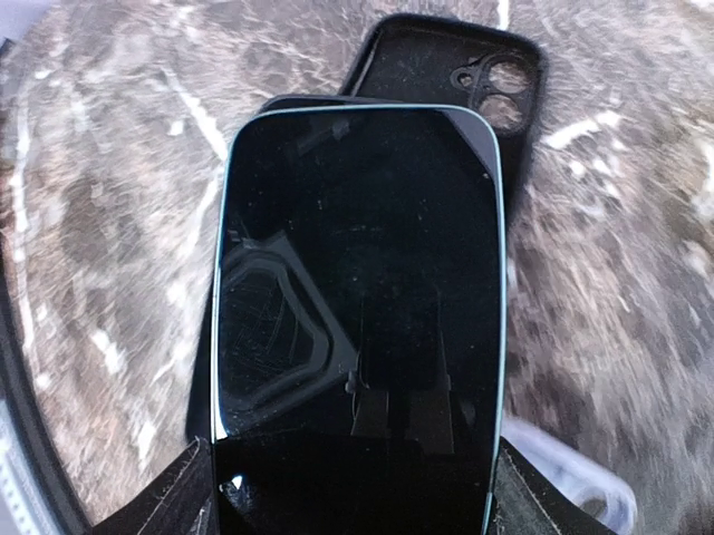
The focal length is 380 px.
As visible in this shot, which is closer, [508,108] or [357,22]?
[508,108]

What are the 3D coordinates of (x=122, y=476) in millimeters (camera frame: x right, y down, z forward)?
(-117, 109, 156)

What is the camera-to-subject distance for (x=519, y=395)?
120 mm

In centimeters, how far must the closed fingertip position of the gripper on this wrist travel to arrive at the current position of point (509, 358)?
6.6

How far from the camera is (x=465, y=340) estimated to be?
0.083 metres

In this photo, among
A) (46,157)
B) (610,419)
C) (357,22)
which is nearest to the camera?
(610,419)

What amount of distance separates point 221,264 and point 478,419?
72 mm

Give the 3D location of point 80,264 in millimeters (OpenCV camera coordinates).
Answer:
(-147, -2, 177)

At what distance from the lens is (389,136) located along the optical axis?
0.090 m

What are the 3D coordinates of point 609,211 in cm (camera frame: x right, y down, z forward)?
(9.8, -2.1, 11.8)

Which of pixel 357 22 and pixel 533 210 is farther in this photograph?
pixel 357 22

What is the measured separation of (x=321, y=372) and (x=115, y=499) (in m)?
0.173

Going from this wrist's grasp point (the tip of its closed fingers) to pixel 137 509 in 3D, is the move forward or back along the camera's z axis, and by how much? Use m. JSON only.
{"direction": "back", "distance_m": 0.034}

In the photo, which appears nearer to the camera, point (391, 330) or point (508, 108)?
point (391, 330)

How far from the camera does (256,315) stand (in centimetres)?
9.0

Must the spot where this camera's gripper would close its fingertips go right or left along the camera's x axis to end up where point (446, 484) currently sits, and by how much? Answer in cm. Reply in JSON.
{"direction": "right", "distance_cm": 2.4}

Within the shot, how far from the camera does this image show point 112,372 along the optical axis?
0.534 feet

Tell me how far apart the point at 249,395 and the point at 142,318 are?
0.339 feet

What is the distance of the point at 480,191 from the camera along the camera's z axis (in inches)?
3.37

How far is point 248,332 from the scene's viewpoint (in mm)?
89

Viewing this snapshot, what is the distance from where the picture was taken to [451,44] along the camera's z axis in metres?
0.137

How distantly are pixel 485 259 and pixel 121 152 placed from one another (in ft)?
0.629

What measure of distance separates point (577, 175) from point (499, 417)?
0.314 feet

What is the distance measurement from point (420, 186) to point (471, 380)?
0.153ft

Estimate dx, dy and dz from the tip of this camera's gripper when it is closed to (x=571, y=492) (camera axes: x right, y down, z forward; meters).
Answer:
(0.084, 0.032, 0.015)

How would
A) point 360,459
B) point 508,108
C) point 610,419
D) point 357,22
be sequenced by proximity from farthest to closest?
1. point 357,22
2. point 508,108
3. point 610,419
4. point 360,459

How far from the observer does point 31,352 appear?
0.602 feet
